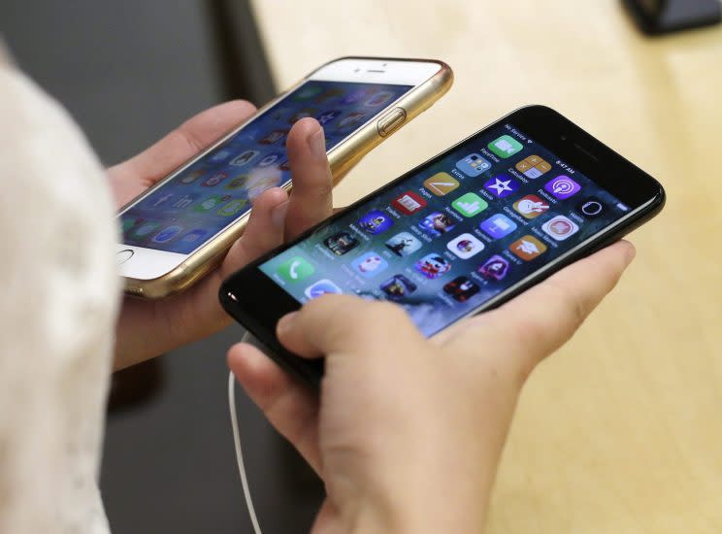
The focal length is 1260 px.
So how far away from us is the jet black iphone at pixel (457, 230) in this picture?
Its depth is about 42.5 centimeters.
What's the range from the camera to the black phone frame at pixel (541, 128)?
Somewhere near 45.4 centimeters.
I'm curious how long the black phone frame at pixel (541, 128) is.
I'd say 14.2 centimeters.
